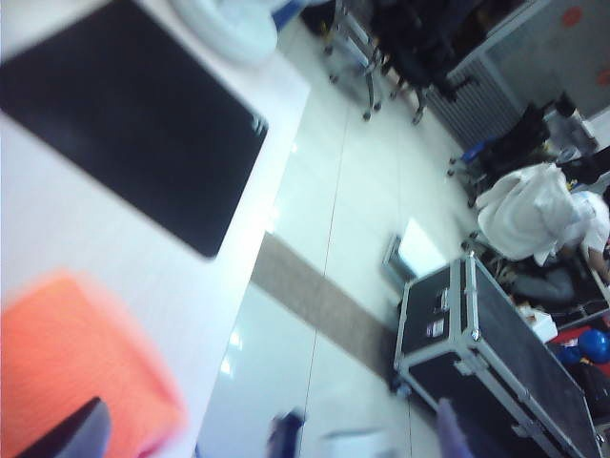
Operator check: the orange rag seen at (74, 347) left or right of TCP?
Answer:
Left, I think.
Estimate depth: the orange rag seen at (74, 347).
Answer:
Approximately 0.339m.
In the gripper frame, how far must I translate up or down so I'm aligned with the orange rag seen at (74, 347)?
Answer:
It's 0.165m down.
